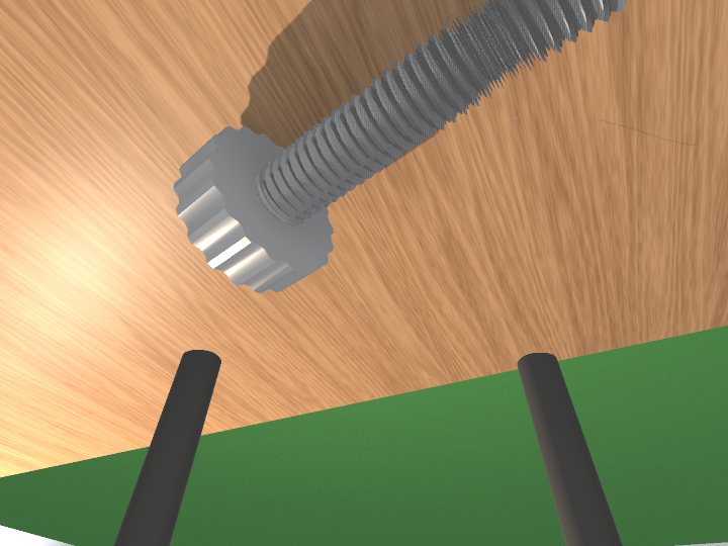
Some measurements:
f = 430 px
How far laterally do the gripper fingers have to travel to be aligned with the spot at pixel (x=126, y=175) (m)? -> 0.085 m left
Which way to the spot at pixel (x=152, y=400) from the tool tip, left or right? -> Left
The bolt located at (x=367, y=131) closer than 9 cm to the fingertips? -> Yep
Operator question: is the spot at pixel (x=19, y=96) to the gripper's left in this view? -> Yep
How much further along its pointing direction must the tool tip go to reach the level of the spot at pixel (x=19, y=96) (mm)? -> Approx. 55 mm
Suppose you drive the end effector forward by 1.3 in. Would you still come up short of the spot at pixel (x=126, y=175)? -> Yep
